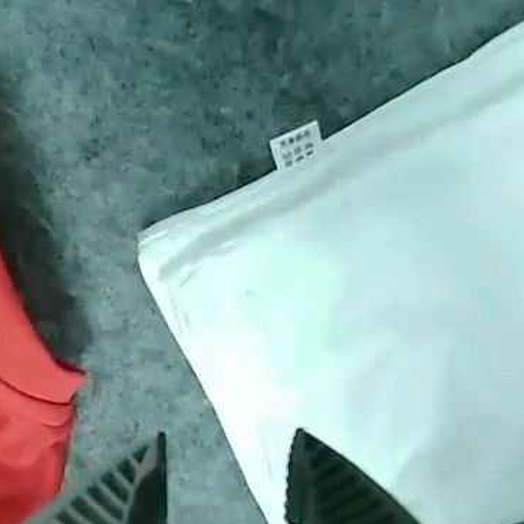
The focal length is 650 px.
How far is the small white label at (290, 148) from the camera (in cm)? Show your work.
True size ≈ 1.3 cm
Edges: (273, 156), (320, 135)
Size in the image = √((320 - 273)² + (156 - 135)²) = 51 px
Depth = focal length · true size / size in the image = 650 · 1.3 / 51 = 16.6 cm
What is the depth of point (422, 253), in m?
0.180
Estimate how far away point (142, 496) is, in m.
0.111
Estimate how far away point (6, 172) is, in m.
0.169
